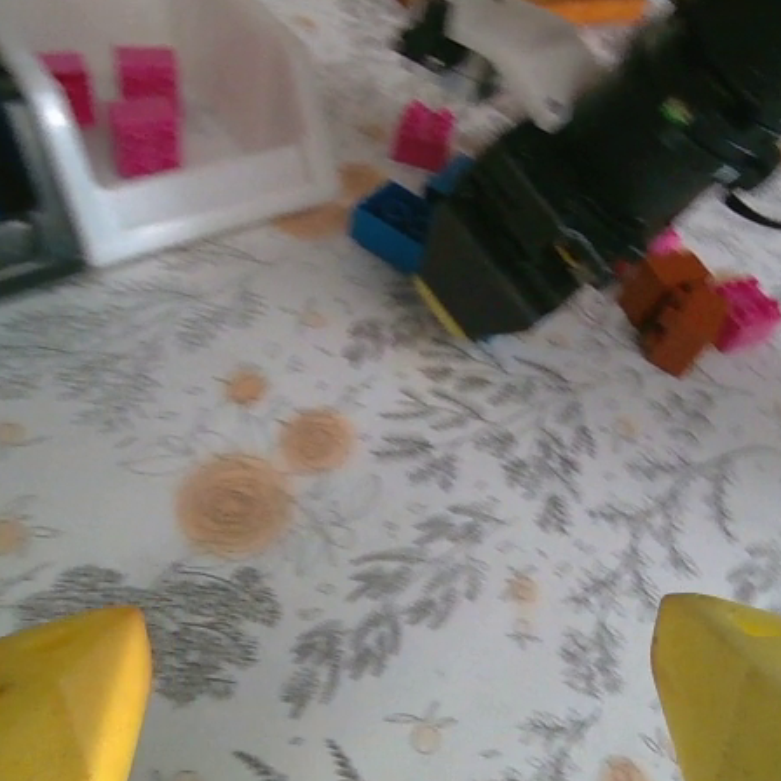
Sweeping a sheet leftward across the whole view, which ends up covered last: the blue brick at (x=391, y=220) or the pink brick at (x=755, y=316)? The blue brick
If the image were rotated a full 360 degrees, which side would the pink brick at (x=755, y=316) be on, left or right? Right
